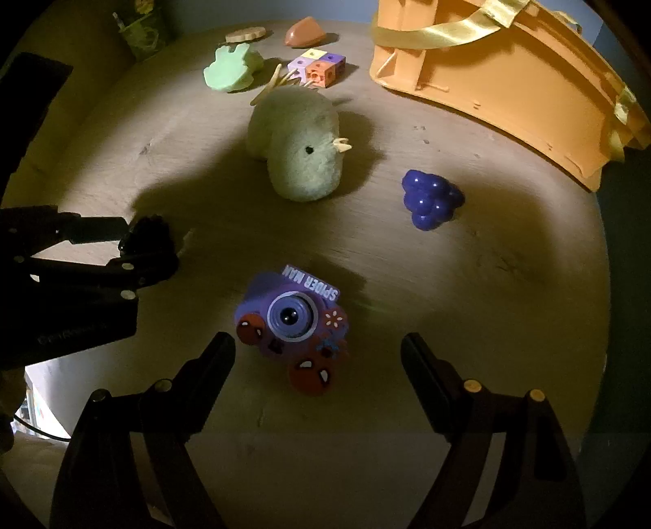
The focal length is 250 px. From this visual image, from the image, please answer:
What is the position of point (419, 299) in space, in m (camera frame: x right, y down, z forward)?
(0.061, 0.017, 0.141)

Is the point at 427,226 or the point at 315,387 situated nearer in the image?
the point at 315,387

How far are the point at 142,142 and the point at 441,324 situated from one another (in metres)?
0.295

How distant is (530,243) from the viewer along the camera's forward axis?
14.8 centimetres

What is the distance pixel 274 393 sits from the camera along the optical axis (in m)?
0.123

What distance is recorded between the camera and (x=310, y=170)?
5.34 inches

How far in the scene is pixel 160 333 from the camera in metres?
0.131

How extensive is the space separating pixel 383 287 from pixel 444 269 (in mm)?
43

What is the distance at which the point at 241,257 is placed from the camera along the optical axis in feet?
0.474

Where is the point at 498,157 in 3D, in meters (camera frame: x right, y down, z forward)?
(0.165, -0.103, 0.166)

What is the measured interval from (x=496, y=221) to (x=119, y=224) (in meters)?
0.271

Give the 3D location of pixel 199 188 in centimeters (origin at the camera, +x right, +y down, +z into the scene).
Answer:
(-8.4, -5.8, 15.6)

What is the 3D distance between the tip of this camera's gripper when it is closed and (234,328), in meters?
0.048

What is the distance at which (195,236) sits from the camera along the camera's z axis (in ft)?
0.486

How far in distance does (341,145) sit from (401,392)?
0.146 m

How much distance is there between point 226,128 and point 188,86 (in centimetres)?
11.7

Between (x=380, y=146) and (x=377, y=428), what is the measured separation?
0.628ft

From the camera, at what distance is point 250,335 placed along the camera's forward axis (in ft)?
0.366

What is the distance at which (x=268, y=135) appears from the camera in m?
0.135

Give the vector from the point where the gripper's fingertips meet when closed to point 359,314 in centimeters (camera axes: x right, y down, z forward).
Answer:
(2.3, -1.2, 1.0)

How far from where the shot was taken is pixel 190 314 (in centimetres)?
13.5

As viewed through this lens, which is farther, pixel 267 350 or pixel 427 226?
pixel 427 226

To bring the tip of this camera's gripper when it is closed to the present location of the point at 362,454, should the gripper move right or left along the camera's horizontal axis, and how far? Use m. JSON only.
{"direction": "right", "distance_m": 0.025}

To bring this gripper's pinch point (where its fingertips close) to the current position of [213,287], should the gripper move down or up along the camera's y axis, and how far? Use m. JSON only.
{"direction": "up", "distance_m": 0.027}
